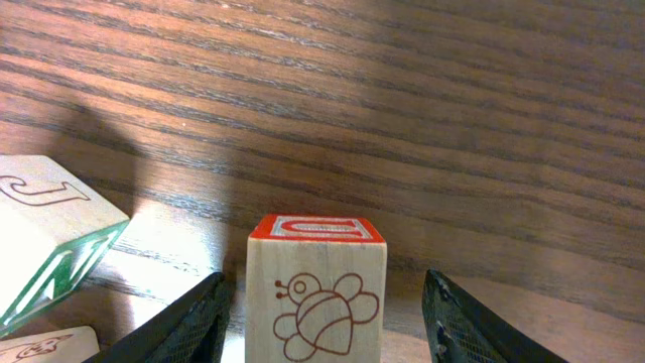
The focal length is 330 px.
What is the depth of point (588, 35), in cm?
9.9
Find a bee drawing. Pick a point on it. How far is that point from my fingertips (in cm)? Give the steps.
Where the fingertips would meet: pixel (318, 300), depth ≈ 9.5 cm
Bee drawing: pixel (315, 297), depth ≈ 6.9 cm
Ahead = object depth - fingertip depth = 6.9 - 9.5 = -2.6 cm
Right of the fingertips ≈ -0.1 cm
Down from the fingertips ≈ -1.0 cm
Straight-line distance = sqrt(ahead^2 + right^2 + down^2) = sqrt((-2.6)^2 + (-0.1)^2 + (-1.0)^2) = 2.8 cm
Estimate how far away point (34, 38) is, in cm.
9.2
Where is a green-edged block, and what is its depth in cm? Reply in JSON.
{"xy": [45, 237], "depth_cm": 6.8}
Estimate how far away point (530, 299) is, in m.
0.104
